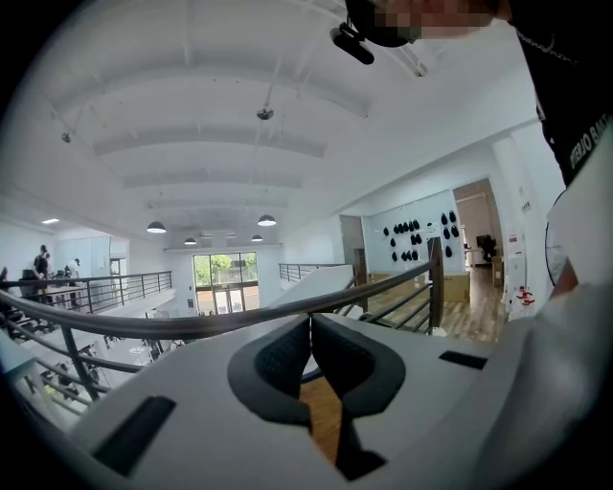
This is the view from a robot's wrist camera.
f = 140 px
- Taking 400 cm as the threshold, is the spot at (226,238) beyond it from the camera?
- Yes.
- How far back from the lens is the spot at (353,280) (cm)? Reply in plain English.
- From the look of it, the spot at (353,280) is 263 cm from the camera.
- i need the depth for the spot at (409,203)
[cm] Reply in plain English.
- From where the picture was taken, the spot at (409,203) is about 322 cm away.
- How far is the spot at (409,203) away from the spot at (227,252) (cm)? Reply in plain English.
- The distance from the spot at (409,203) to the spot at (227,252) is 674 cm.
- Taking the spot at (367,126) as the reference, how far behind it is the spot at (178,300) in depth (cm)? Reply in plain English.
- The range offset of the spot at (178,300) beyond the spot at (367,126) is 315 cm.
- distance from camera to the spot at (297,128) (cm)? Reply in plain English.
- The z-distance from the camera to the spot at (297,128) is 241 cm.
